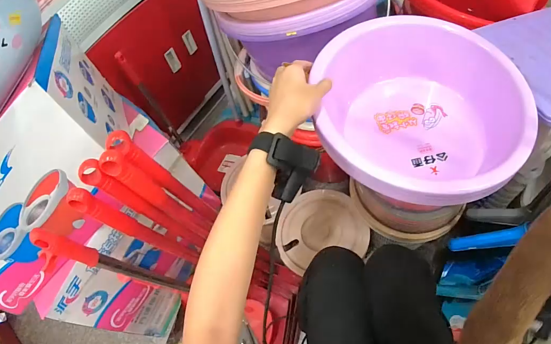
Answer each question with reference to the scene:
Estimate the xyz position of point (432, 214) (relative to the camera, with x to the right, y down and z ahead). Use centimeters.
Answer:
(31.3, 8.1, 59.8)

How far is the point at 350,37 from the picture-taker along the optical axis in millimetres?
465

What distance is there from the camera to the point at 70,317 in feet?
1.870

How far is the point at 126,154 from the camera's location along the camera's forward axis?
13.88 inches

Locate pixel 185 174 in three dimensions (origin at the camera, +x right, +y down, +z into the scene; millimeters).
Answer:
(-196, 1, 699)

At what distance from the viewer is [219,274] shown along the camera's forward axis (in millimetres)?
295

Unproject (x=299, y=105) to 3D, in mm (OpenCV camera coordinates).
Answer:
(25, -74, 358)

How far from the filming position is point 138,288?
0.729 m

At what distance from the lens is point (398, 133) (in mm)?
502

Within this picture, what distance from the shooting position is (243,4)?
1.547 ft

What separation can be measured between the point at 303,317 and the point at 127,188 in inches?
14.51

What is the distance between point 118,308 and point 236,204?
589mm

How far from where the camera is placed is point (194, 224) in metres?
0.484

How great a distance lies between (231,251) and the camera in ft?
1.007
